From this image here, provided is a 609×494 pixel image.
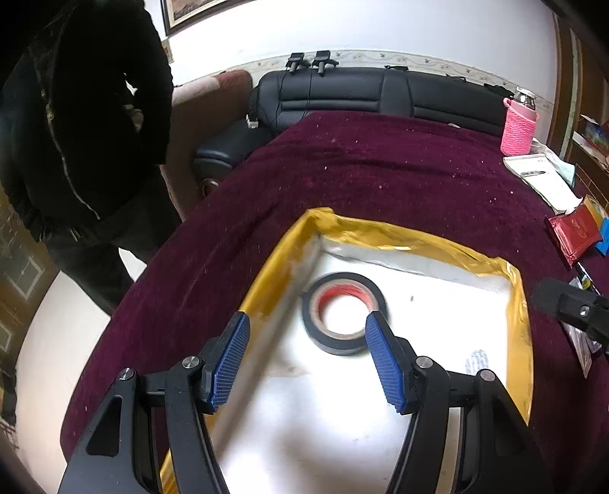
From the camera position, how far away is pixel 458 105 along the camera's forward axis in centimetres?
91.3

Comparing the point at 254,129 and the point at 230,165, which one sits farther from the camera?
the point at 254,129

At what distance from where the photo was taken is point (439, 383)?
0.059 meters

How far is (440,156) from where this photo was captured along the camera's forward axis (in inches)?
13.54

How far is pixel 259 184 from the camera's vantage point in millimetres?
308

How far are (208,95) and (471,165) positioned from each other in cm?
134.6

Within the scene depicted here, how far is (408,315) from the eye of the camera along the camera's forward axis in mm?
158

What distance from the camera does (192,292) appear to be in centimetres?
19.8

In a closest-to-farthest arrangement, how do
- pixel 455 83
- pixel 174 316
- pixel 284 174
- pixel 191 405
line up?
pixel 191 405, pixel 174 316, pixel 284 174, pixel 455 83

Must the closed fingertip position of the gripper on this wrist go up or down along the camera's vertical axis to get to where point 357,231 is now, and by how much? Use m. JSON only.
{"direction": "up", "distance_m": 0.055}

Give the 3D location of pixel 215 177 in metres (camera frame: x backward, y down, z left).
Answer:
(-1.132, -0.428, 0.479)

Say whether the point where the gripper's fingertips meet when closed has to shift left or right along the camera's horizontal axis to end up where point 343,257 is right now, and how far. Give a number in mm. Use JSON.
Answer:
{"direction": "right", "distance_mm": 33}

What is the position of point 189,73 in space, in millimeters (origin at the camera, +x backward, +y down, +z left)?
(-1345, -1575, 993)

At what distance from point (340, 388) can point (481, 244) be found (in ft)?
0.691

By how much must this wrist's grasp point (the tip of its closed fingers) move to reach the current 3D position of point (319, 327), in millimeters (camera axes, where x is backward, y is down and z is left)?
(-21, 12, -10)

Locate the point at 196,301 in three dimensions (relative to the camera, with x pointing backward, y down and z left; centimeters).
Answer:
(-19.1, 4.0, 9.8)

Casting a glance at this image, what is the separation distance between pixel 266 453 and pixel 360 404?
68 millimetres

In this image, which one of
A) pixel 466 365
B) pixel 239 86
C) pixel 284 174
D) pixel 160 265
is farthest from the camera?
pixel 239 86

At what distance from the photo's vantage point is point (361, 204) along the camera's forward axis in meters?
0.264

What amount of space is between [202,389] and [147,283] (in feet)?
0.650

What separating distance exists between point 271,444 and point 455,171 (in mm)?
417

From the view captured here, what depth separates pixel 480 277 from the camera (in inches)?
6.05

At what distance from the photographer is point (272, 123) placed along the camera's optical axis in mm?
1291

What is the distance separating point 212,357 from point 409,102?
56.57 inches

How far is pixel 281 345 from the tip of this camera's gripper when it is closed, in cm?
4.2

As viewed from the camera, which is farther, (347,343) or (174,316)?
(174,316)

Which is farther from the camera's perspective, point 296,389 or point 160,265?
point 160,265
